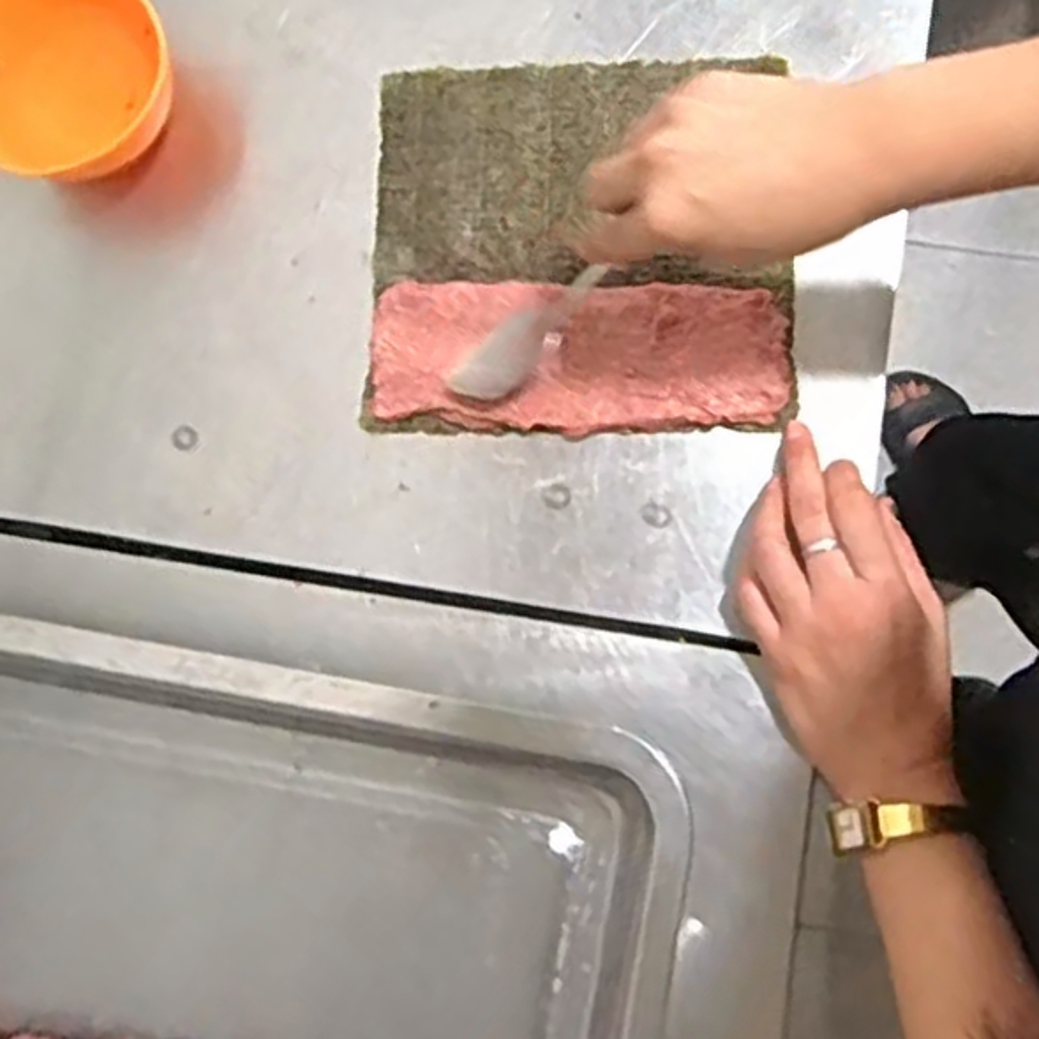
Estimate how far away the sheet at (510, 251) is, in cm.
51.6
